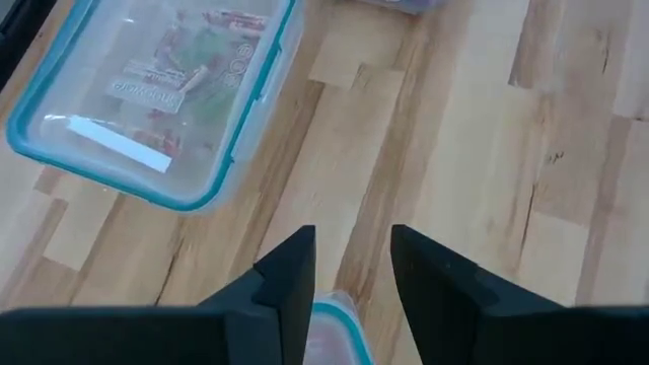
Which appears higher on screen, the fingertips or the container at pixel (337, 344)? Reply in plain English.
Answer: In the photo, the fingertips appear higher than the container at pixel (337, 344).
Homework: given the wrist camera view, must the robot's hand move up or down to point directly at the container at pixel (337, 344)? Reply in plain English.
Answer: In image space, the end effector points at the container at pixel (337, 344) after moving down.
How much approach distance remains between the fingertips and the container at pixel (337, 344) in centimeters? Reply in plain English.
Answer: The approach depth from the fingertips to the container at pixel (337, 344) is about 6 centimeters.
